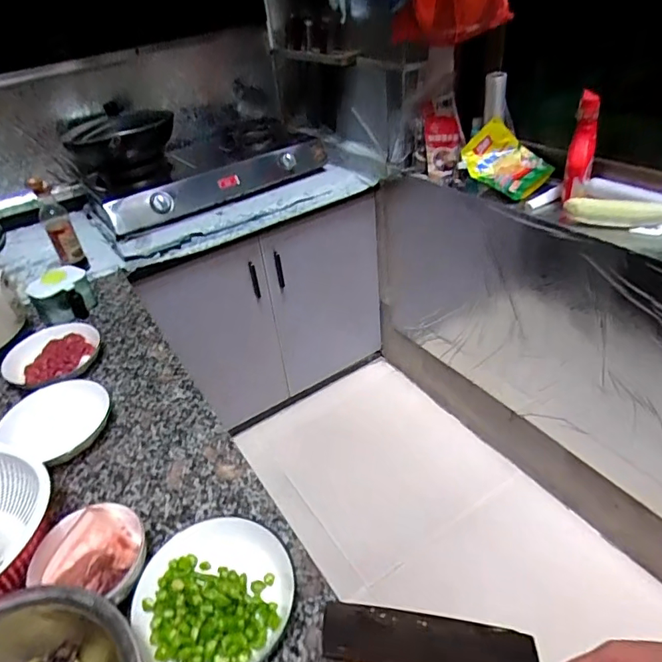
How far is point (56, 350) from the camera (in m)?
0.897
